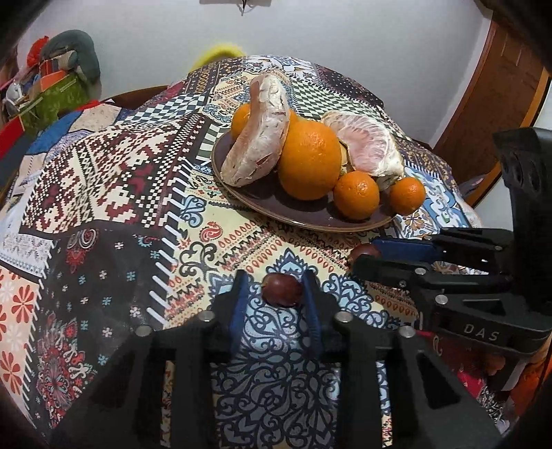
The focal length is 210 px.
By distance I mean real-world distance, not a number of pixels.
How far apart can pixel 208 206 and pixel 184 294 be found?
0.07 metres

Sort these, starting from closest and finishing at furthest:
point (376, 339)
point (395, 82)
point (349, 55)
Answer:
point (376, 339), point (349, 55), point (395, 82)

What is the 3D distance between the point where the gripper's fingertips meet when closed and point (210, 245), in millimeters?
47

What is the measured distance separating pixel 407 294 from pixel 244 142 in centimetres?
16.1

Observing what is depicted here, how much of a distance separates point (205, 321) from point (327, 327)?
48 mm

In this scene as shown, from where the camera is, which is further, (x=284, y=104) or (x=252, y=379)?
(x=284, y=104)

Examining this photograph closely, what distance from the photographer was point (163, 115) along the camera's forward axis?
0.29m

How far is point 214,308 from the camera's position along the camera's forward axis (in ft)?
0.28

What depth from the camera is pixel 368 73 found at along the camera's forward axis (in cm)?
116.8

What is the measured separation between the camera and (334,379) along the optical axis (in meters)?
0.09

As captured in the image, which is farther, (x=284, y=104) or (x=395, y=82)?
(x=395, y=82)

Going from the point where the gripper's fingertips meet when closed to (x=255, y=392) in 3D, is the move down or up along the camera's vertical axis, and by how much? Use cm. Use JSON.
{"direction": "down", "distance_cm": 5.0}

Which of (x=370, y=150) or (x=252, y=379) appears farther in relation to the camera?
(x=370, y=150)

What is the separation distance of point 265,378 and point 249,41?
1447 millimetres

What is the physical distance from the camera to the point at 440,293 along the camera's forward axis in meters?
0.08

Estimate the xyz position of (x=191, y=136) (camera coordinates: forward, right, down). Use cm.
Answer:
(19.8, -9.0, -9.1)

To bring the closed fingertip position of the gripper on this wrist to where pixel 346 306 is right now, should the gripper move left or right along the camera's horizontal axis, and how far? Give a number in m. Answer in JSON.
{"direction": "right", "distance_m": 0.044}

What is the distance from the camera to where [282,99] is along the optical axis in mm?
127

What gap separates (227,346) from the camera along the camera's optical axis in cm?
6.7

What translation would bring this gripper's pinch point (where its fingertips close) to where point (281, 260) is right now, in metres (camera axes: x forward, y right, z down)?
(0.011, 0.003, -0.010)

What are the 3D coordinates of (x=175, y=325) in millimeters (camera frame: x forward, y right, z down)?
(96, -55, 55)

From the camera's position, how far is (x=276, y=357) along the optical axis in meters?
0.10

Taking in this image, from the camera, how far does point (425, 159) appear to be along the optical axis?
292 millimetres

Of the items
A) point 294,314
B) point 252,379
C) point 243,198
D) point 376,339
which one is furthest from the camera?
point 243,198

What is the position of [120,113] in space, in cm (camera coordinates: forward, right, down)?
(55.5, -58.5, -41.0)

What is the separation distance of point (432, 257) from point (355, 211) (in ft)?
0.23

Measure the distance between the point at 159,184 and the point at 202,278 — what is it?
0.269 ft
